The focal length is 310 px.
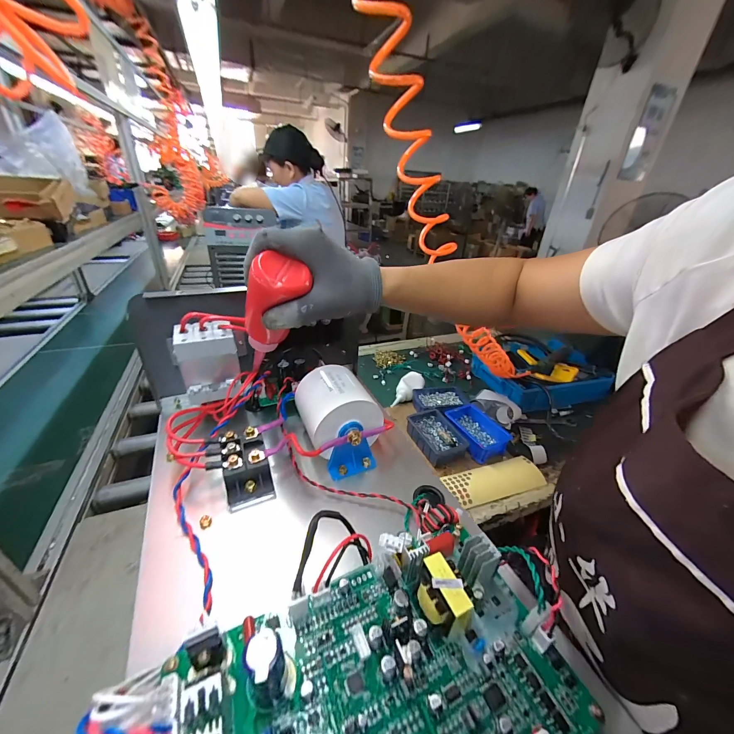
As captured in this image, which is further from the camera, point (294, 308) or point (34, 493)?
point (34, 493)

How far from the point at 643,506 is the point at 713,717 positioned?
9.5 centimetres

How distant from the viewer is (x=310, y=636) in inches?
7.21

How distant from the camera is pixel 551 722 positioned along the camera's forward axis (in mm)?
158

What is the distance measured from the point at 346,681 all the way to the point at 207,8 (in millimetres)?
1635

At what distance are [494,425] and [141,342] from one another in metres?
0.758

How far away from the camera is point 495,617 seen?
0.646 feet

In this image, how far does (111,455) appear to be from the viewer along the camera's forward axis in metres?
0.753

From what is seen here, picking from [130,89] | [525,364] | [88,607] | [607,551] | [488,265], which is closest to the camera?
[607,551]

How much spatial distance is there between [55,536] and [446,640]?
28.83 inches

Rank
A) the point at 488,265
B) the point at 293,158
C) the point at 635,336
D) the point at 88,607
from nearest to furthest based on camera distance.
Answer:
the point at 635,336 → the point at 488,265 → the point at 88,607 → the point at 293,158

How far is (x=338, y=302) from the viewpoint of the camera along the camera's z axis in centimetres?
27.4

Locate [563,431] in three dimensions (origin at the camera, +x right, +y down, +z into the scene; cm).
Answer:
(54.2, 17.7, 86.0)

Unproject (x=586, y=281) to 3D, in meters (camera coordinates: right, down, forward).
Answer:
(0.201, -0.078, 0.285)

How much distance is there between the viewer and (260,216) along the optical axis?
1.181 metres

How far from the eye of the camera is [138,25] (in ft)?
3.808

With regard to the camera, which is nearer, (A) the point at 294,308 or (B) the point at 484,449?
(A) the point at 294,308

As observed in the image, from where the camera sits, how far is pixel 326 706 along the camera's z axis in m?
0.159

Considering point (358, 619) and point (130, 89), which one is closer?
point (358, 619)

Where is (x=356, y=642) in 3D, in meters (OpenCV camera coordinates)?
(-0.006, 0.160, 0.181)

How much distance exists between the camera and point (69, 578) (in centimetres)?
49.6

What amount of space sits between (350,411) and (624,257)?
0.889 ft

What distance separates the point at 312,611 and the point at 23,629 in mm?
562
